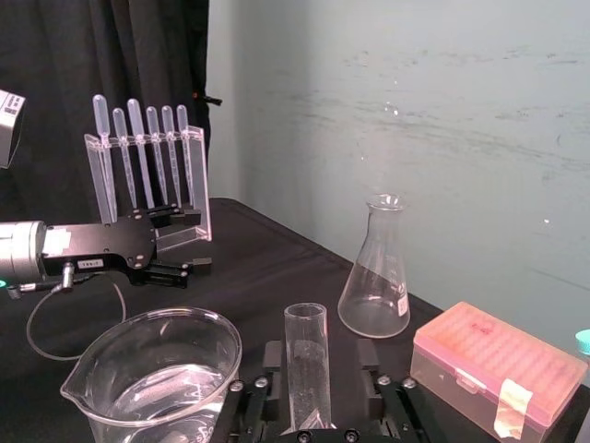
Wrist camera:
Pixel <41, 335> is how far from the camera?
Approximately 398 mm.
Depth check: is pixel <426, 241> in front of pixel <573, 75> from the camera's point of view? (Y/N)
N.
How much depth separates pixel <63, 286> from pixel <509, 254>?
Approximately 320 mm.
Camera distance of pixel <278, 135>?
Approximately 1096 mm.
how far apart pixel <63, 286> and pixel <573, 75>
Approximately 677 mm.
